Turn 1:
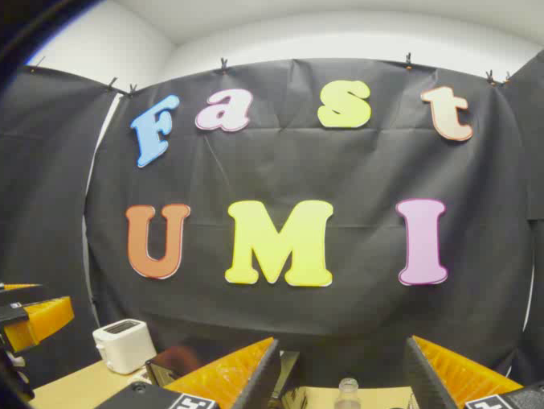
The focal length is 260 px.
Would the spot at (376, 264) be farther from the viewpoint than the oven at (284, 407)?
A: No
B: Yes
B
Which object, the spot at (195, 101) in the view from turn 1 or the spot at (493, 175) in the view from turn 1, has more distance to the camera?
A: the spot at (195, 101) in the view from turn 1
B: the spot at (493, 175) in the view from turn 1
A
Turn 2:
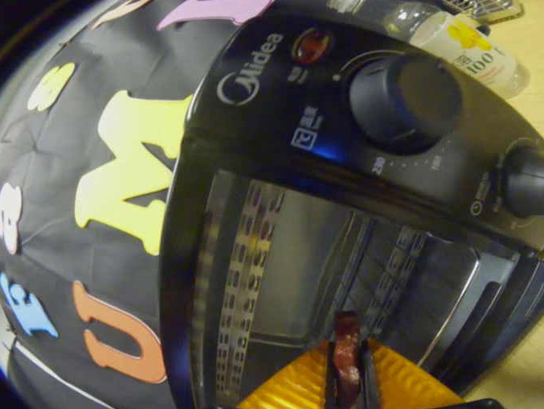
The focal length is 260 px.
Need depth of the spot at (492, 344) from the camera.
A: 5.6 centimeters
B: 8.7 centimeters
B
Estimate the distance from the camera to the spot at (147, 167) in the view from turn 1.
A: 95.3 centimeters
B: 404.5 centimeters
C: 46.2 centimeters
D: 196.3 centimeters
A
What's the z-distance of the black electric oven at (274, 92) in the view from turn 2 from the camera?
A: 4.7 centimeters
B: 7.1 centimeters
B
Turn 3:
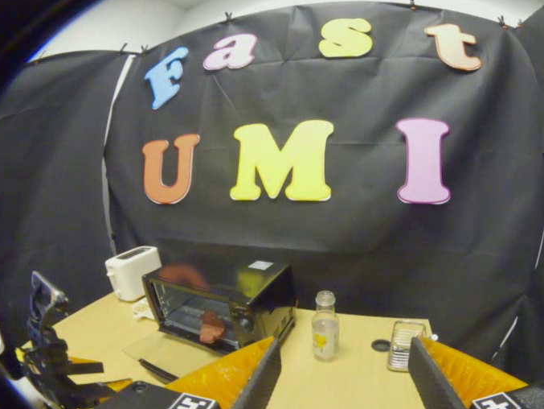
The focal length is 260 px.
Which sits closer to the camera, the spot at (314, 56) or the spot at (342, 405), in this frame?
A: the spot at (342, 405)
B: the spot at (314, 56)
A
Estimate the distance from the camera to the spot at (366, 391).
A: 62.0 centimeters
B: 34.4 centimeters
B
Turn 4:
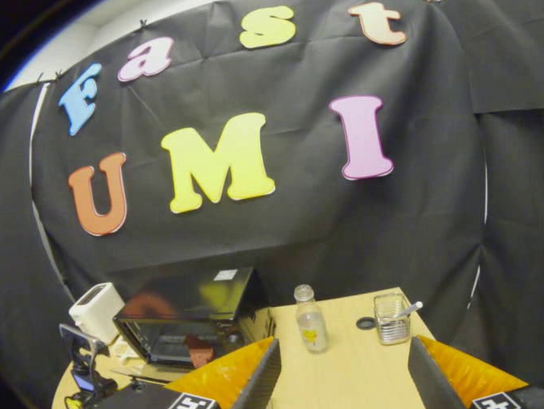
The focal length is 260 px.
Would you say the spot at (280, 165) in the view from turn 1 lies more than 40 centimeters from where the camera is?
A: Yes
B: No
A
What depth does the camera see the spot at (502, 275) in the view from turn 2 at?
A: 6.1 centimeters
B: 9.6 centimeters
B
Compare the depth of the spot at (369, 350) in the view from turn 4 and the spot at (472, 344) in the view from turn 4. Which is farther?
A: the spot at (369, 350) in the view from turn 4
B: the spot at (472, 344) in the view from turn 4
B
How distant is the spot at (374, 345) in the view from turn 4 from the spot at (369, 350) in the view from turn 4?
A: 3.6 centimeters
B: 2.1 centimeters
B
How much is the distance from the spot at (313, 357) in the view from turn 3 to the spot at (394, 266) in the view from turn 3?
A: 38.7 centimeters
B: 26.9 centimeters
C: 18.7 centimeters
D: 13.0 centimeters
A
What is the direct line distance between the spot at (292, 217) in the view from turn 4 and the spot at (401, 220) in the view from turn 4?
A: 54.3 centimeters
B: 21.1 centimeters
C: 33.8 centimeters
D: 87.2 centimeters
C
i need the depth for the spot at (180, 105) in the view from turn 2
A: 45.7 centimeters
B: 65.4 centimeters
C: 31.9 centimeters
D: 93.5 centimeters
A
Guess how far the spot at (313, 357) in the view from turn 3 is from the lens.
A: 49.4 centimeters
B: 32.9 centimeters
A
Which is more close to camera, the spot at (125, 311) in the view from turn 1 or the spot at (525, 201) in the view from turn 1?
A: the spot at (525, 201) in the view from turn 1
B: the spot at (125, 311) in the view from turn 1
A
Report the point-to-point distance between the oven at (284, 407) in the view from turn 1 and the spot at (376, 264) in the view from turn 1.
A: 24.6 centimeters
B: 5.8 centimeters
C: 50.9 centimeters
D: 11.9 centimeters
C
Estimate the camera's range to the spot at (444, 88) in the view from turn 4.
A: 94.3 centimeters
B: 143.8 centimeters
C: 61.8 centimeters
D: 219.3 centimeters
C
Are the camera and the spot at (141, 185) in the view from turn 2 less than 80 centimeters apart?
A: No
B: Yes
B
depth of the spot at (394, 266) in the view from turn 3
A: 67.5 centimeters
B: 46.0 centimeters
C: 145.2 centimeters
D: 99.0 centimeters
A
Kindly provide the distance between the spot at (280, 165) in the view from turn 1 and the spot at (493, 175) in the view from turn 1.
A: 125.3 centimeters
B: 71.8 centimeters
B
